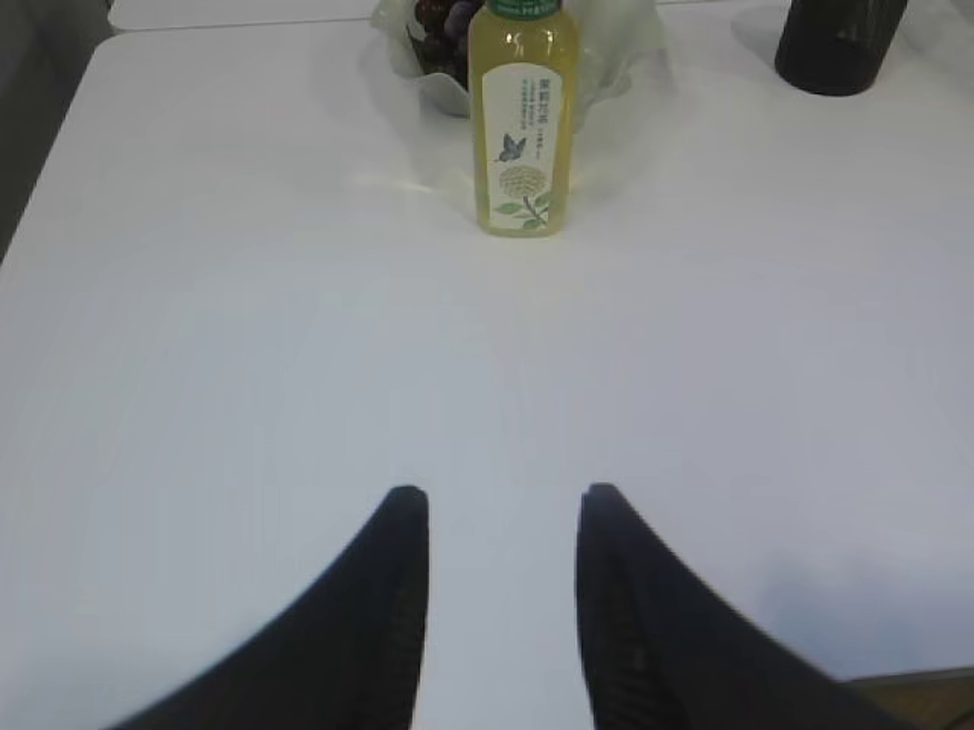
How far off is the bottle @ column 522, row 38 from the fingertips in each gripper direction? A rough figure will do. 0.01 m right, 0.08 m up, 0.32 m forward
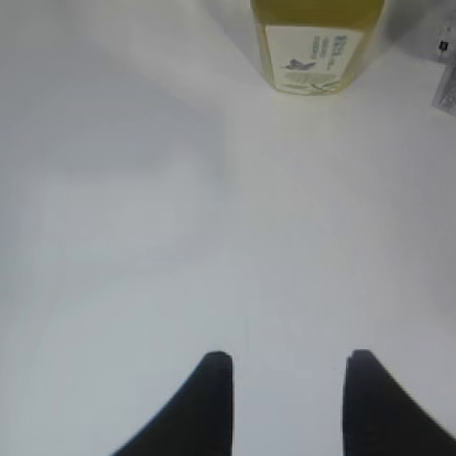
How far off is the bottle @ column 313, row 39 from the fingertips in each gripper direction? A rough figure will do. 0.01 m right, 0.07 m up, 0.17 m forward
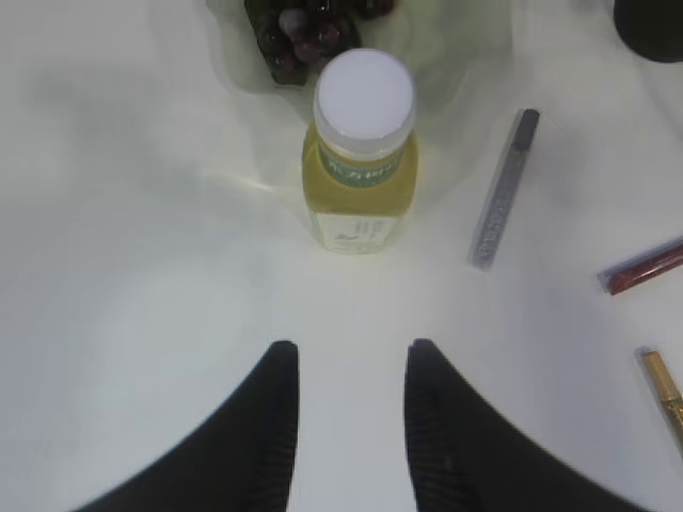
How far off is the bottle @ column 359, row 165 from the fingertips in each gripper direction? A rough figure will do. 0.00 m right, 0.02 m up, 0.12 m forward
